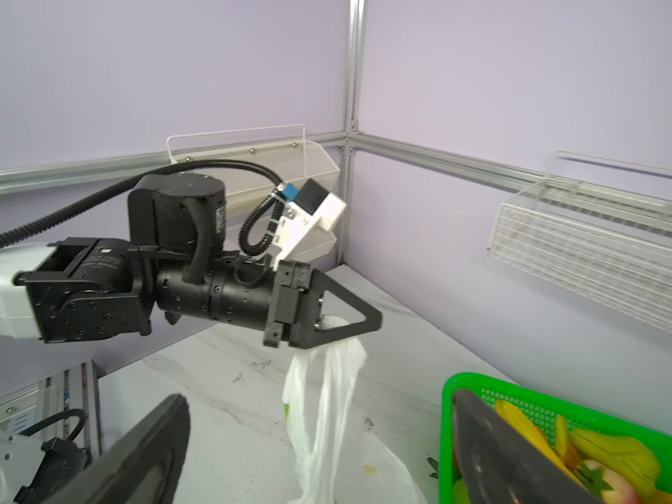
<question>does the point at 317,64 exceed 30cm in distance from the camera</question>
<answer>yes</answer>
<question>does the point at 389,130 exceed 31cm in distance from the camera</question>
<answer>yes</answer>
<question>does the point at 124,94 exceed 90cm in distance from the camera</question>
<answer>no</answer>
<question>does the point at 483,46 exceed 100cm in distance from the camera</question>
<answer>no</answer>
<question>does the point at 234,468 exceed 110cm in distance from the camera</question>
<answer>no</answer>
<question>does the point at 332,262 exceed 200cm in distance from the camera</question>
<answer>no</answer>
